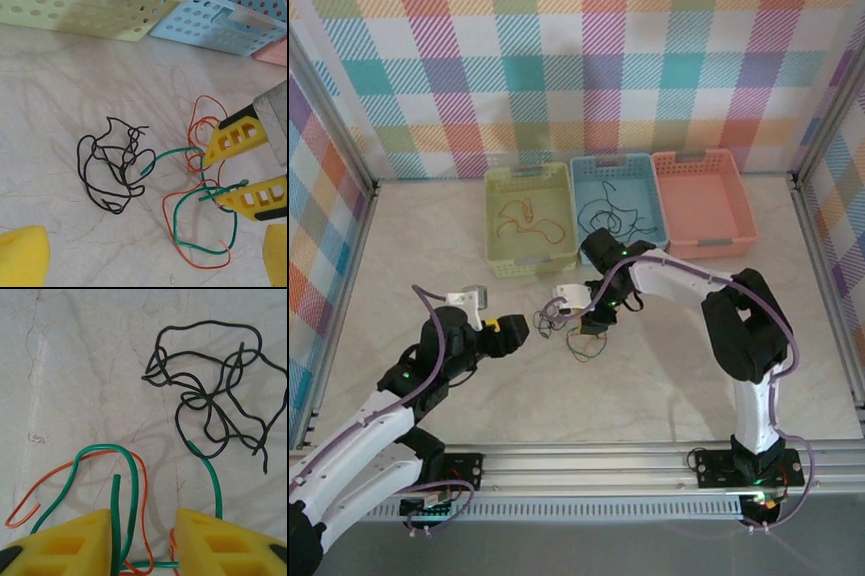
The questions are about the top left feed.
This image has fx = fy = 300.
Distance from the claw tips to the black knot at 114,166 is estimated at 0.162 m.
